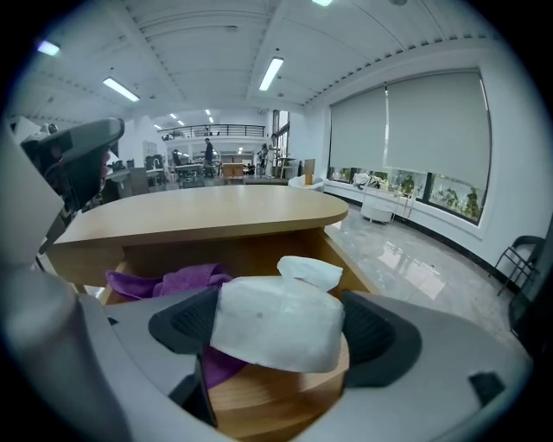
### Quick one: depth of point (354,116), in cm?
221.9 centimeters.

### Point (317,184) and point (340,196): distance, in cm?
65.3 centimeters.

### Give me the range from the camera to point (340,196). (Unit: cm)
289.1 centimeters.

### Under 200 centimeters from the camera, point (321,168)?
No.

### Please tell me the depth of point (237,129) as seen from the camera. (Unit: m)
5.241 meters.

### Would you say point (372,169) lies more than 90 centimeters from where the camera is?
Yes.

